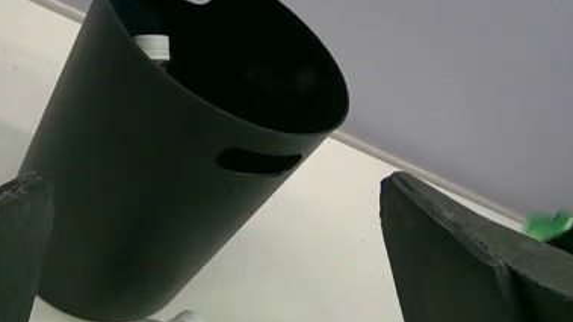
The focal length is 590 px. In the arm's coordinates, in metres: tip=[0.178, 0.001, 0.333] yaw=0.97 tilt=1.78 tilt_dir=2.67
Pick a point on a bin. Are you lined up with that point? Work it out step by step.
Bin: pixel (145, 185)
Where the gripper would land if it went straight down: below the picture
Gap right in the picture: about 0.031 m
Gap up in the picture: about 0.165 m
Picture right, in the arm's axes = (cos(yaw), sin(yaw)) = (cos(0.97), sin(0.97)) = (0.565, 0.825)
Picture up, in the arm's axes = (-sin(yaw), cos(yaw)) = (-0.825, 0.565)
Move = gap right * picture right + gap up * picture up = 0.031 * (0.565, 0.825) + 0.165 * (-0.825, 0.565) = (-0.119, 0.119) m
Goal = tip + move = (0.178, 0.001) + (-0.119, 0.119) = (0.059, 0.120) m
Length of the move = sqrt((-0.119)^2 + 0.119^2) = 0.168 m
Lined up (within 0.02 m)? 0.168 >= 0.02, so no
